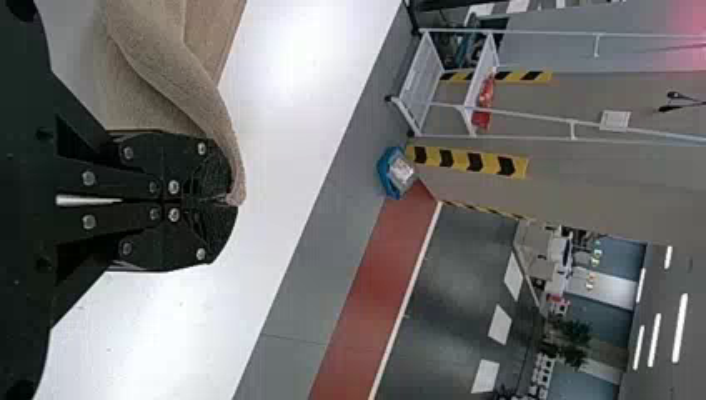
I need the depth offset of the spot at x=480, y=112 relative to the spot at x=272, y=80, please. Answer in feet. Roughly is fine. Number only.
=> 5
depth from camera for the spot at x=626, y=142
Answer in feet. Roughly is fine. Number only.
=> 6
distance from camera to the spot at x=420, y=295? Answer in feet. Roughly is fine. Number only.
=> 11
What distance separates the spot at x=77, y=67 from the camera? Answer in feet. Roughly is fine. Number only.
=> 1
